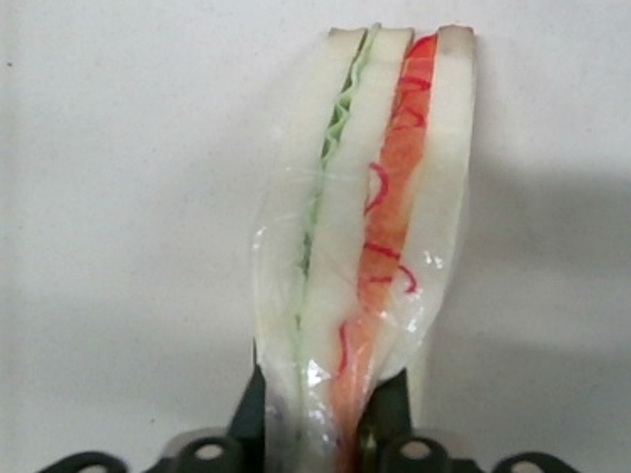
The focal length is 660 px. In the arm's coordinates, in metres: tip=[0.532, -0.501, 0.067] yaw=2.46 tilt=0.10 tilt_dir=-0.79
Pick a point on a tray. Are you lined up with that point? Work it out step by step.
Tray: pixel (90, 114)
Going straight down, the gripper lands at: (332, 399)
Gap right in the picture ≈ -0.092 m
Gap up in the picture ≈ 0.069 m
Picture right, in the arm's axes = (cos(yaw), sin(yaw)) = (cos(2.46), sin(2.46)) = (-0.777, 0.630)
Picture up, in the arm's axes = (-sin(yaw), cos(yaw)) = (-0.630, -0.777)
Move = gap right * picture right + gap up * picture up = -0.092 * (-0.777, 0.630) + 0.069 * (-0.630, -0.777) = (0.028, -0.112) m
New position = tip + move = (0.532, -0.501) + (0.028, -0.112) = (0.560, -0.613) m
Distance to move = sqrt(0.028^2 + (-0.112)^2) = 0.115 m
Lined up (within 0.02 m)? 0.115 >= 0.02, so no
